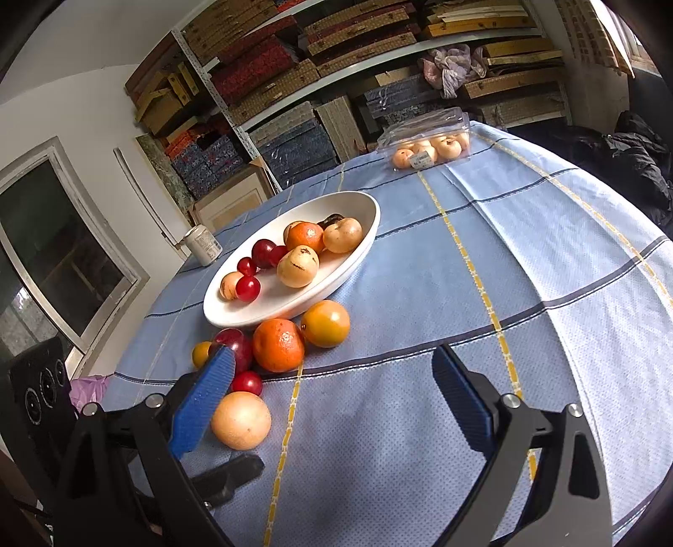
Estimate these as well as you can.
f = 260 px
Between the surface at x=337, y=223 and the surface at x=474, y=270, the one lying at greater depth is the surface at x=337, y=223.
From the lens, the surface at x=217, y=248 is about 558 mm away.
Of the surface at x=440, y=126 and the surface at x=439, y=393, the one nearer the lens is the surface at x=439, y=393.
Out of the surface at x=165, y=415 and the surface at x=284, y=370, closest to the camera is the surface at x=165, y=415.
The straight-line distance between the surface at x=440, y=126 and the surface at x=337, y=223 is 278 mm.
